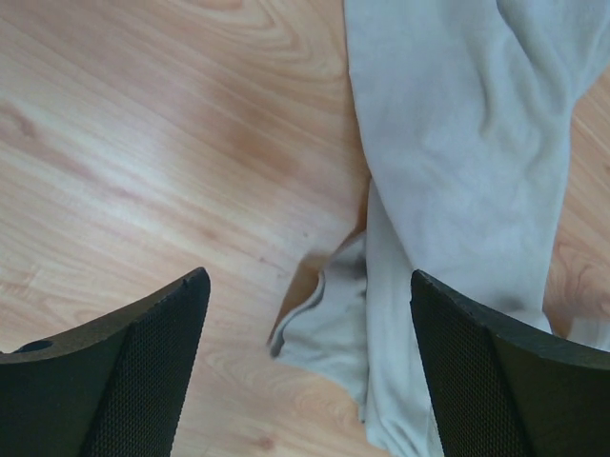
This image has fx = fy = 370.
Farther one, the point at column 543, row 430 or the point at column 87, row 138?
point at column 87, row 138

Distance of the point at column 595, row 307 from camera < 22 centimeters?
no

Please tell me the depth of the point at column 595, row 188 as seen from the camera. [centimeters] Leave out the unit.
28.9

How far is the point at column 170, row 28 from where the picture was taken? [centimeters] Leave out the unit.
19.4

